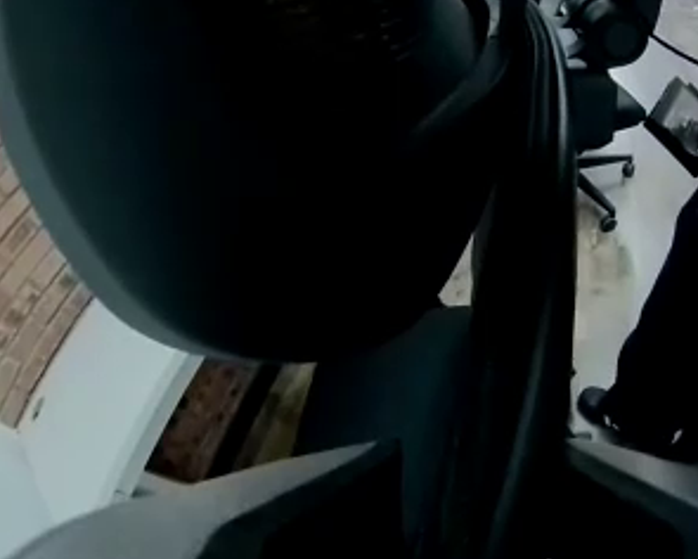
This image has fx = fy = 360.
> Does the camera see pixel column 587, row 247 from a shorter distance than pixel column 266, row 458? Write 1 for yes and 0 for no.
1
> Not the pixel distance, the real one: how far is pixel column 587, row 247 from pixel column 587, row 472?
Close to 1.416 m.
> Judging from the image, how far is pixel column 632, row 235 from pixel column 625, row 283?
Just about 0.248 m.
> Estimate the distance that separates pixel column 192, row 394 and pixel column 233, row 441.
approx 0.279 m
> Tell me if pixel column 632, row 235 is beyond 0.5 m from the camera. Write 1 for yes and 0 for no.
1
